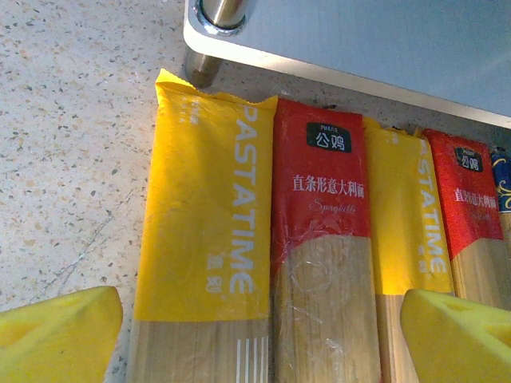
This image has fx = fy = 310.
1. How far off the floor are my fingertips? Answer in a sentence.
The fingertips are 12.2 cm off the floor.
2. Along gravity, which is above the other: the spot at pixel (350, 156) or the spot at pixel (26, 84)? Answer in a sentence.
Of the spot at pixel (350, 156) and the spot at pixel (26, 84), the spot at pixel (350, 156) is higher.
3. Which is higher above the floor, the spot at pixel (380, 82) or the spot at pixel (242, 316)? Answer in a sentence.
Of the spot at pixel (380, 82) and the spot at pixel (242, 316), the spot at pixel (380, 82) is higher.
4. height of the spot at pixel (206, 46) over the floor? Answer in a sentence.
The spot at pixel (206, 46) is 5.4 cm above the floor.
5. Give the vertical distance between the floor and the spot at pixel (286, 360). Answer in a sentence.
Relative to the floor, the height of the spot at pixel (286, 360) is 2.0 cm.
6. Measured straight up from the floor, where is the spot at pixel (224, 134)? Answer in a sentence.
The spot at pixel (224, 134) is 2.7 cm above the floor.
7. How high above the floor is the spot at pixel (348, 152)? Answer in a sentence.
Measured up from the floor, the spot at pixel (348, 152) is at 3.0 cm.
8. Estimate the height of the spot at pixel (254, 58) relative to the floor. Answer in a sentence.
The spot at pixel (254, 58) is 5.6 cm above the floor.
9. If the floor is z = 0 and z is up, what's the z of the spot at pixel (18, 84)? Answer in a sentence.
The spot at pixel (18, 84) is 0.0 cm above the floor.
